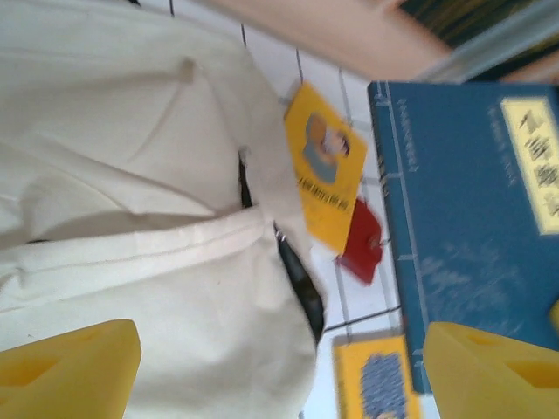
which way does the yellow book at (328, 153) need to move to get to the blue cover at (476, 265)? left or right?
Right
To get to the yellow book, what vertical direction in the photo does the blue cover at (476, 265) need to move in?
Up
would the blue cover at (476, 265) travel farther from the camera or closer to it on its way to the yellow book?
Farther
